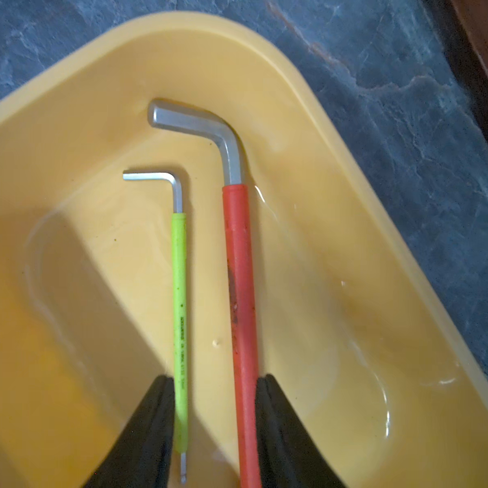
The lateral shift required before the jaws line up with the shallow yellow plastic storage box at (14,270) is 9.9 centimeters to the left.
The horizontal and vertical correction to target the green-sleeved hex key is 1.8 centimeters to the left and 3.2 centimeters up.
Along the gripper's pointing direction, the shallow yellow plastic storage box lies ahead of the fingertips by 5.2 centimeters.
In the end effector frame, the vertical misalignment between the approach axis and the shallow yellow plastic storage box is 1.4 centimeters up.
